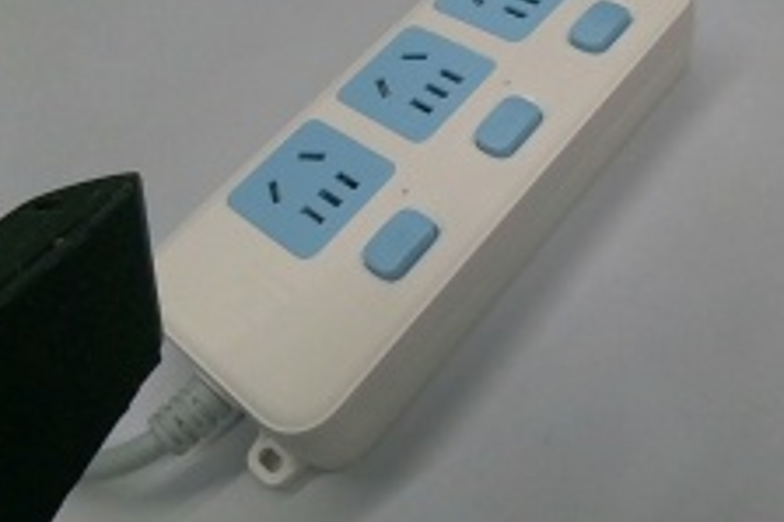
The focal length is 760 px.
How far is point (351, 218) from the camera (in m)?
0.187
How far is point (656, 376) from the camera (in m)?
0.182
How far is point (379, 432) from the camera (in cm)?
18.1
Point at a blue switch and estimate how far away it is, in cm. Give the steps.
Pixel: (404, 236)
Edges: (372, 271), (424, 219)
Span in pixels = sqrt((424 - 372)**2 + (271 - 219)**2) = 74 px
Physical span ~ 1.7 cm
Distance = focal length * physical span / span in pixels = 760 * 1.7 / 74 = 17.5 cm
